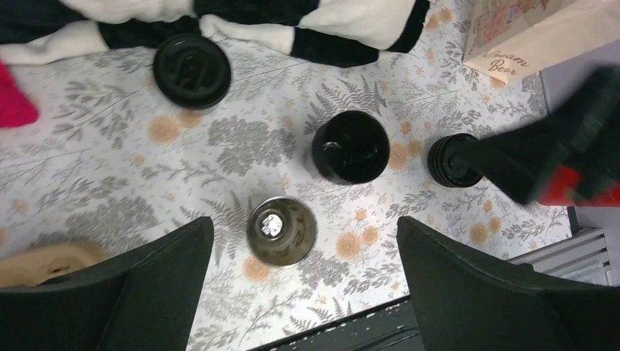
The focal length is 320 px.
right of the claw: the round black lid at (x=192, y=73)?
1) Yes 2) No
2
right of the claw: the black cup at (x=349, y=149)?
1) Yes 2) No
1
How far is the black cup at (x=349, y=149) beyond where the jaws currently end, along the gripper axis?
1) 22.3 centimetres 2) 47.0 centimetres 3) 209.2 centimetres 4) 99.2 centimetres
1
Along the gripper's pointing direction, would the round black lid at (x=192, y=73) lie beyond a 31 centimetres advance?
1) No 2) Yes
1
